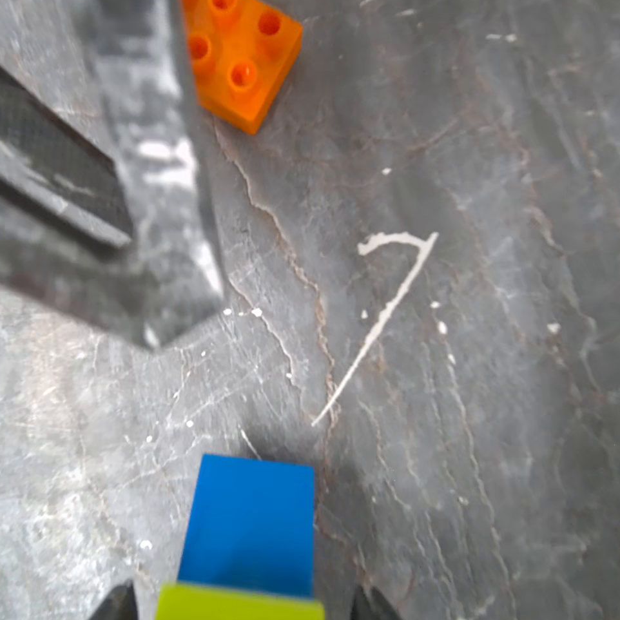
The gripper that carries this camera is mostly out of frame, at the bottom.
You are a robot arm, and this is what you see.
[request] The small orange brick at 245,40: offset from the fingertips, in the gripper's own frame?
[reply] left: 0.3 cm, up: 11.0 cm, forward: 9.7 cm
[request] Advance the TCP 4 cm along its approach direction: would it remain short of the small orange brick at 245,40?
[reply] yes
